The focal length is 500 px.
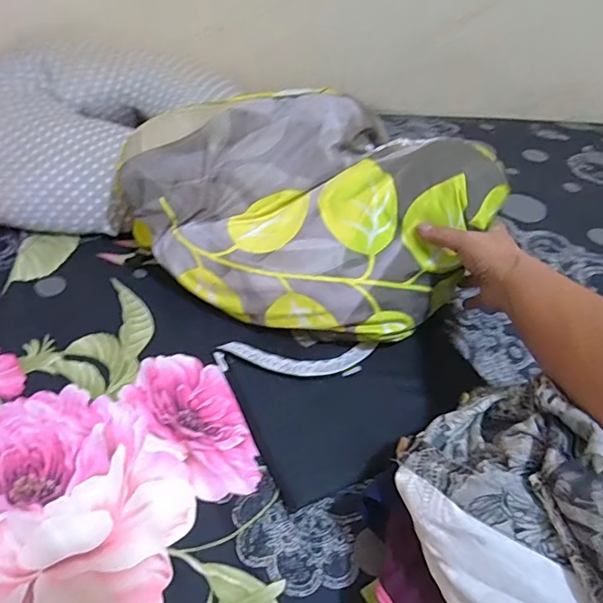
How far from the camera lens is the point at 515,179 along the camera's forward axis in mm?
880

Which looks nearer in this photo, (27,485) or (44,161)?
(27,485)

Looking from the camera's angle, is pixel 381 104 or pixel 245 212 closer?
pixel 245 212

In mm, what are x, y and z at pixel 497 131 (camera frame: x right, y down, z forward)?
(407, -353, 1028)

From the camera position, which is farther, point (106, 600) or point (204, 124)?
point (204, 124)

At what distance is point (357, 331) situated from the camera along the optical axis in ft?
1.815

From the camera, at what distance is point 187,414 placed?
0.515m

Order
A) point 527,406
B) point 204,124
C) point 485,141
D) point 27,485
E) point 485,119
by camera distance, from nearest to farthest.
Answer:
point 527,406
point 27,485
point 204,124
point 485,141
point 485,119

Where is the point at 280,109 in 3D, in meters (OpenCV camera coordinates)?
(-0.029, -0.259, 0.669)

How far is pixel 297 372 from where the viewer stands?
1.843ft

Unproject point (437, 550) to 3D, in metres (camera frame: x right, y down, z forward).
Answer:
(0.090, 0.165, 0.327)

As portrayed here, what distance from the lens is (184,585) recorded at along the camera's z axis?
1.396ft

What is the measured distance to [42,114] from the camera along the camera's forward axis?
0.714m

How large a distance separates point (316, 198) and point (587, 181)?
582 millimetres

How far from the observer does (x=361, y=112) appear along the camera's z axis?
2.189 feet

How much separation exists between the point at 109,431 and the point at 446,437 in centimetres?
32.9

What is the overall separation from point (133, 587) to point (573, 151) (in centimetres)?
102.2

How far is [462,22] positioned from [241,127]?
589 mm

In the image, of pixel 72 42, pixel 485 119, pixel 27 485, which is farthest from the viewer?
pixel 485 119

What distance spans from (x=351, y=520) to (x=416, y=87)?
3.190ft

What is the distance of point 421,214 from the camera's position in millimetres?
534

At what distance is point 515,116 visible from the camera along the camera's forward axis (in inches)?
43.11
